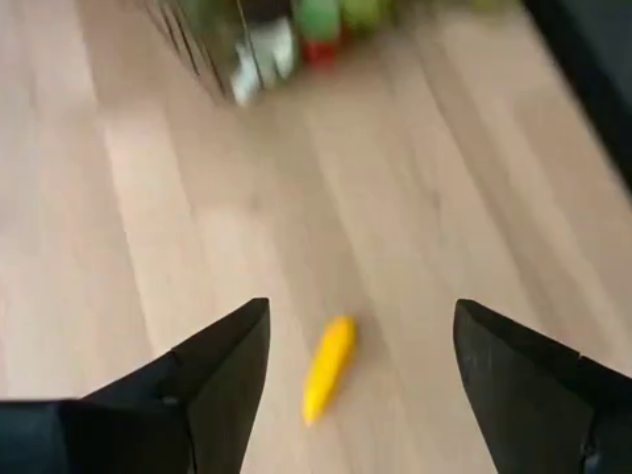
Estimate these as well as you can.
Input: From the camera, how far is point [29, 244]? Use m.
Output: 0.299m
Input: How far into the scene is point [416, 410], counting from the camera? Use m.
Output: 0.251m
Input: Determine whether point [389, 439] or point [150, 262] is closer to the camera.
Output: Point [389, 439]
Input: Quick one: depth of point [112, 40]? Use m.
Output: 0.342m
